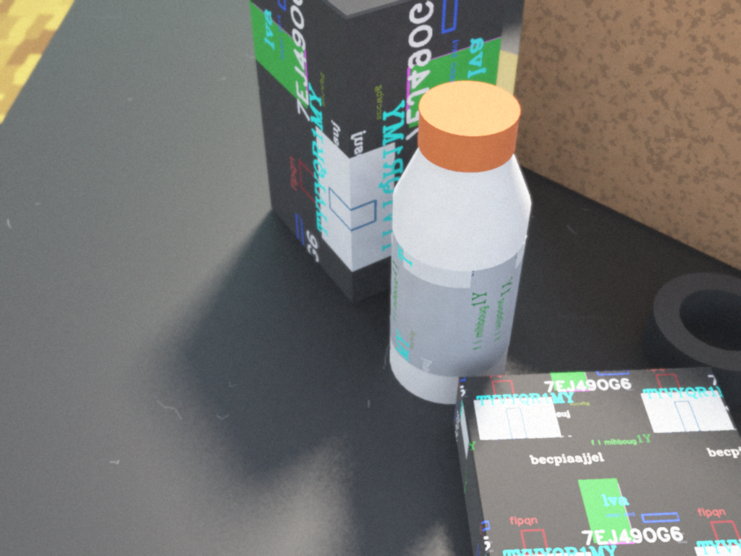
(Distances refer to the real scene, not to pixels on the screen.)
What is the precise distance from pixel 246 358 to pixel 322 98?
0.343 feet

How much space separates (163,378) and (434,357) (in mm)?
105

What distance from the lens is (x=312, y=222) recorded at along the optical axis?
0.361 meters

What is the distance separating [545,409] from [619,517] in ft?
0.141

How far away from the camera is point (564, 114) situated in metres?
0.389

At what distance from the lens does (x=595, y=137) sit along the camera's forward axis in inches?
15.10

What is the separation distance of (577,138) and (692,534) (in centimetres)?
19.8

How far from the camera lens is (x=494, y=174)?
0.847 feet

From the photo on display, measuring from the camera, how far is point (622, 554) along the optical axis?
24.5cm

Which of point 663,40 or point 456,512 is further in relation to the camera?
point 663,40

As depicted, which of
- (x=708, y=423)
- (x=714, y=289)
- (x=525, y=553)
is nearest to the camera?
(x=525, y=553)

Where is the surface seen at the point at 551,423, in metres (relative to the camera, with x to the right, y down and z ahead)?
(0.058, 0.047, 0.278)

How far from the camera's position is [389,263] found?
1.156 feet

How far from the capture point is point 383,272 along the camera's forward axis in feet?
1.160

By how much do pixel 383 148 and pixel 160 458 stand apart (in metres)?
0.136

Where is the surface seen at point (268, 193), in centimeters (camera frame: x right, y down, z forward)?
(-4.9, -4.0, 41.0)

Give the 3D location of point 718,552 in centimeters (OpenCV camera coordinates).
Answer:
(9.9, 7.8, 24.5)

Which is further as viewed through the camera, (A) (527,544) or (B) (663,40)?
(B) (663,40)

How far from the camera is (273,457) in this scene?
11.86 inches

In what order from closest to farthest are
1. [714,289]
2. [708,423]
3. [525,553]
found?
[525,553] < [708,423] < [714,289]

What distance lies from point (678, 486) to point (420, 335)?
0.312ft

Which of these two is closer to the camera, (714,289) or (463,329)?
(463,329)

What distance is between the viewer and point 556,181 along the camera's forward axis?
1.356ft
